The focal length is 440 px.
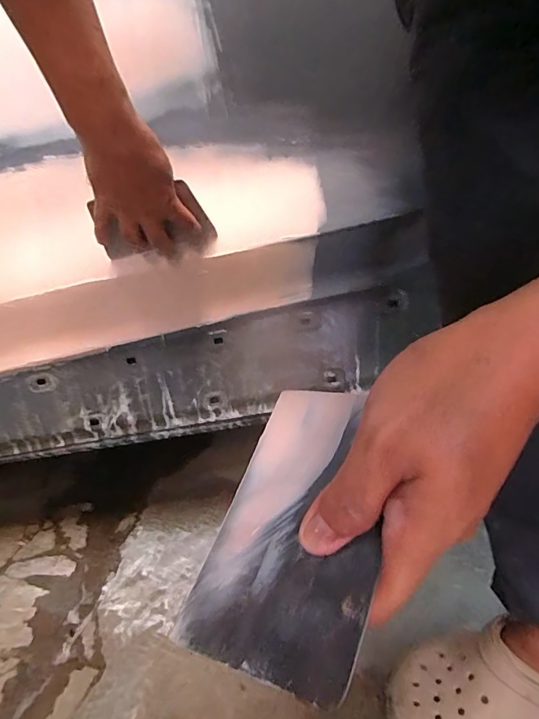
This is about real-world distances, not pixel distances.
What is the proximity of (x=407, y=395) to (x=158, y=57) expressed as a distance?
1.806ft

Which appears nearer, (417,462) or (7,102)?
(417,462)

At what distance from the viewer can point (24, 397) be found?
682mm

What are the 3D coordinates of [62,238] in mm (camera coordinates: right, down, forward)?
(-269, -157, 586)

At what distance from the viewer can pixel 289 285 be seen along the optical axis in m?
0.622

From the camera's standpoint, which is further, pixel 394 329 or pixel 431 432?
pixel 394 329

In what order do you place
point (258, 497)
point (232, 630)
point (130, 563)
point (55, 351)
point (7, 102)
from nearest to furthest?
point (232, 630), point (258, 497), point (7, 102), point (55, 351), point (130, 563)

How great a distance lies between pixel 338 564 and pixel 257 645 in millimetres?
47

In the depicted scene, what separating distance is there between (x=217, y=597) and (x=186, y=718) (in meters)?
0.457

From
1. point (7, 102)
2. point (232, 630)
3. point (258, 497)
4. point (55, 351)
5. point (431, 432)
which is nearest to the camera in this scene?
point (431, 432)

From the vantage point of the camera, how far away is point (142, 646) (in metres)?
0.629

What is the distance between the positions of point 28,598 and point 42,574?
49 mm

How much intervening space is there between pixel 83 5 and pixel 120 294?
32.1 cm

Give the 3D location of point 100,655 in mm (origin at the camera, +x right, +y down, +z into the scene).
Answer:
(-241, 423, 628)

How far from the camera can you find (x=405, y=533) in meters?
0.163

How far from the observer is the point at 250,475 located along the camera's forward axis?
0.810 ft

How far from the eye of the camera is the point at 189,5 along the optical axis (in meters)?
0.522

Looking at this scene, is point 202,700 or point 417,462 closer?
point 417,462

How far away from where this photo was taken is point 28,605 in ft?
2.459

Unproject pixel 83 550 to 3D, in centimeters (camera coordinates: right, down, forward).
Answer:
(-36.2, 37.4, 86.3)

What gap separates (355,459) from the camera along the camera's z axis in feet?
0.571

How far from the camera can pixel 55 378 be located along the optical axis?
682 millimetres

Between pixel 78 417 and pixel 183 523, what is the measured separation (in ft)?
1.122
